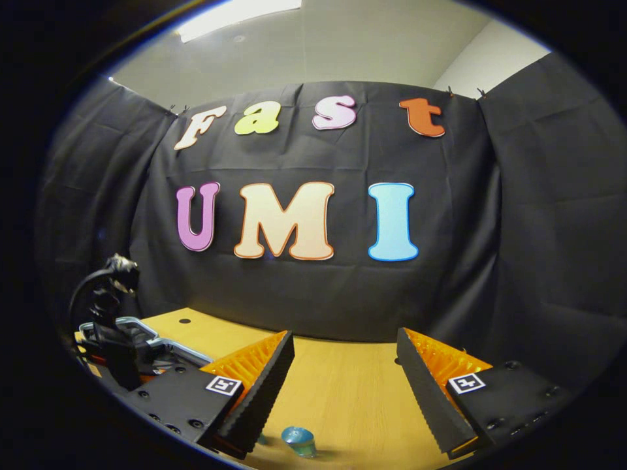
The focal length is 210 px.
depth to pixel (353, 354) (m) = 0.598
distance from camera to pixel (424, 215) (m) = 0.700
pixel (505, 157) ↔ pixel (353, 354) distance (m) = 1.111
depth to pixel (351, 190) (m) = 0.773
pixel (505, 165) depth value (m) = 0.566
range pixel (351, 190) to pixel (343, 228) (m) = 0.172
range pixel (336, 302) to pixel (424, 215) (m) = 0.497
